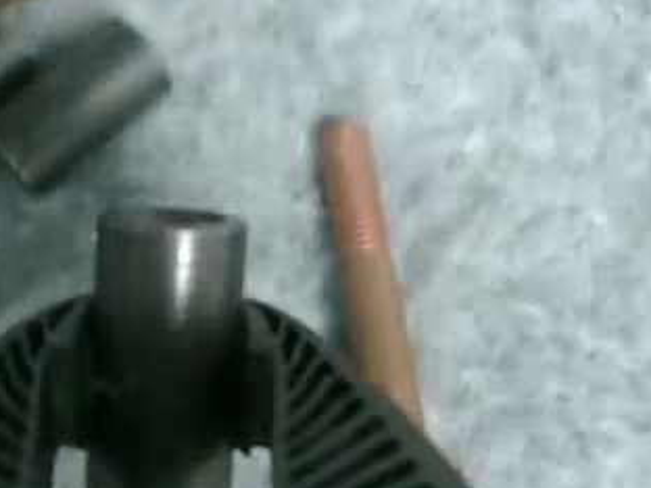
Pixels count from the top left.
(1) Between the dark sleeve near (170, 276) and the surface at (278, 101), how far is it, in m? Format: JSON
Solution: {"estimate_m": 0.076}
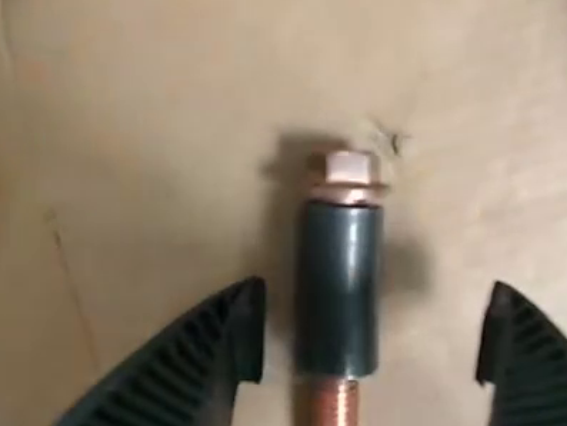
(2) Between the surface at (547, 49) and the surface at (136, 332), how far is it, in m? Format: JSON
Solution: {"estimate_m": 0.110}
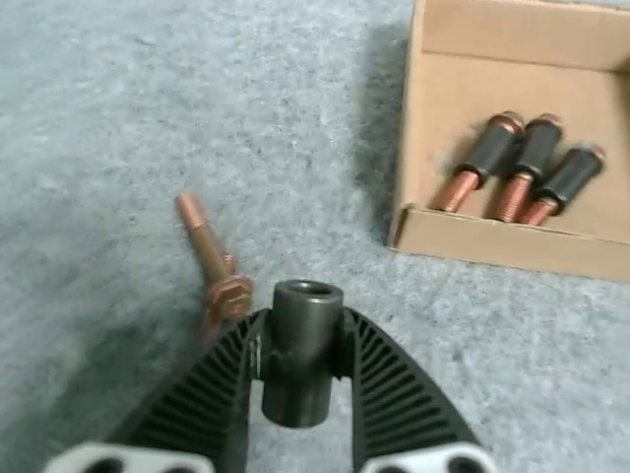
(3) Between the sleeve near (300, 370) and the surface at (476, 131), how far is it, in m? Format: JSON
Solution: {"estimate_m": 0.193}
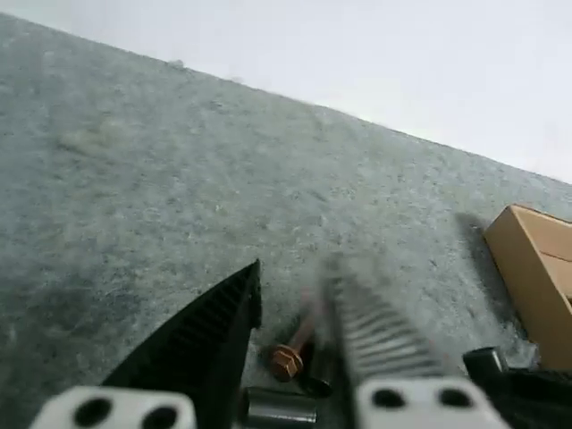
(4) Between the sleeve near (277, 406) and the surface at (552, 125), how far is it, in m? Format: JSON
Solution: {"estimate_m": 0.514}
